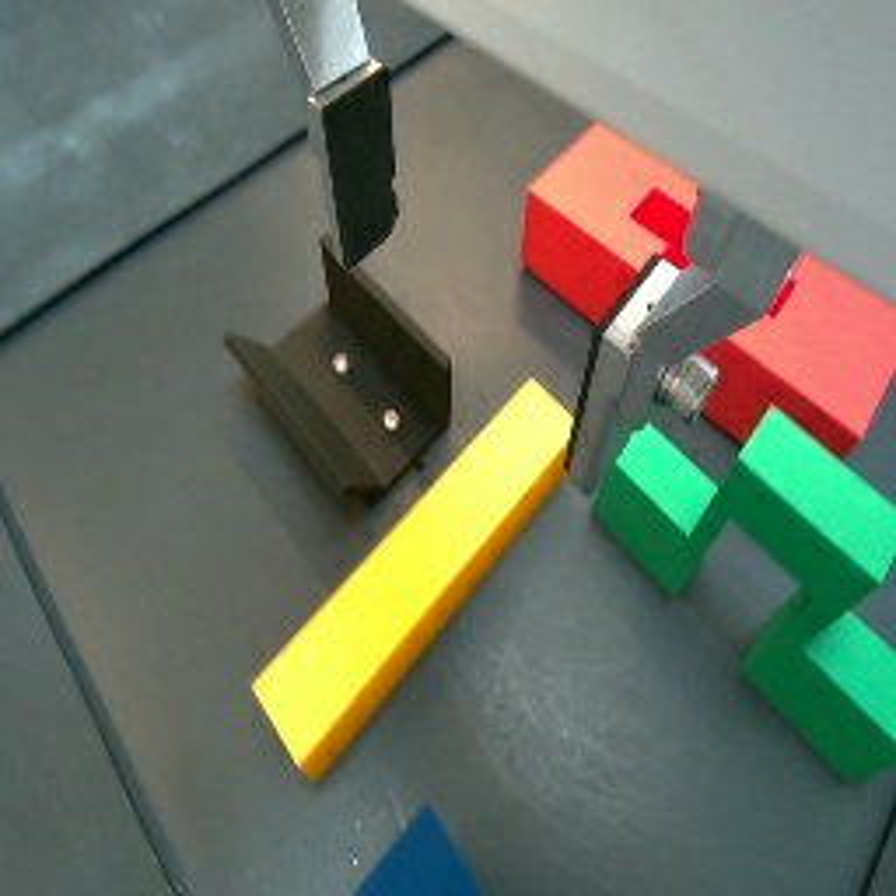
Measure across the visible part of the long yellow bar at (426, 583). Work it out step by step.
Actual size ~ 5.1 cm
Edge pixels: (379, 545), (457, 608)
Size in pixels = sqrt((457 - 379)**2 + (608 - 545)**2) = 100 px
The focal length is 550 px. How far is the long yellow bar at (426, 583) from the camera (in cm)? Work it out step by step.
Depth = focal length * actual size / size in pixels = 550 * 5.1 / 100 = 28.1 cm
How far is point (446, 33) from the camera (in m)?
0.566
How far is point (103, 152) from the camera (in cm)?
42.0
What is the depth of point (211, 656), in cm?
29.7
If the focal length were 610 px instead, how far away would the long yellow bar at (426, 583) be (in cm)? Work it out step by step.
Depth = focal length * actual size / size in pixels = 610 * 5.1 / 100 = 31.1 cm
